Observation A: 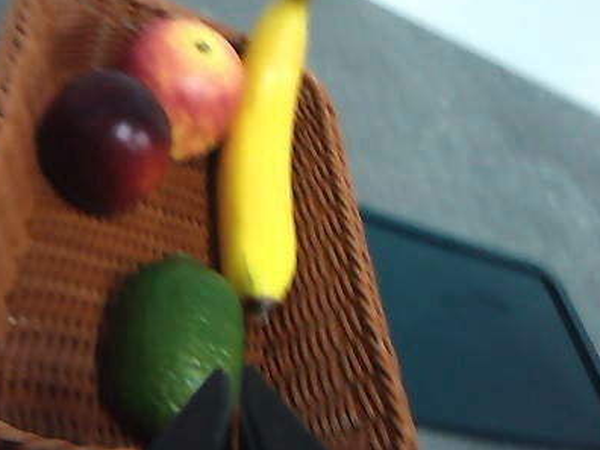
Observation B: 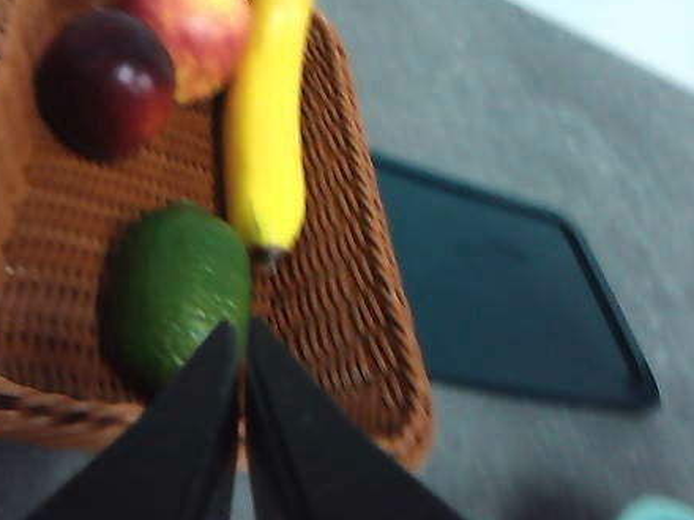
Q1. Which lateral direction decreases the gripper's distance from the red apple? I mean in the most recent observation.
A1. Left.

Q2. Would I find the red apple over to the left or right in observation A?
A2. Left.

